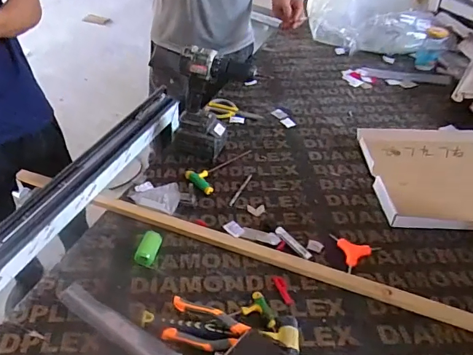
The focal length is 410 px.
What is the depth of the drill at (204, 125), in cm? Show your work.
Edges: (220, 58), (202, 162)
Physical size ≈ 24.7 cm
Apparent size = √((220 − 202)² + (162 − 58)²) = 106 px
Distance from the camera = focal length × physical size ÷ apparent size = 410 × 24.7 ÷ 106 = 95.5 cm
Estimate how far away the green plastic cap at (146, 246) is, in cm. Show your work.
Edges: (155, 231), (141, 266)
Physical size ≈ 7.3 cm
Apparent size = √((155 − 141)² + (266 − 231)²) = 38 px
Distance from the camera = focal length × physical size ÷ apparent size = 410 × 7.3 ÷ 38 = 78.8 cm
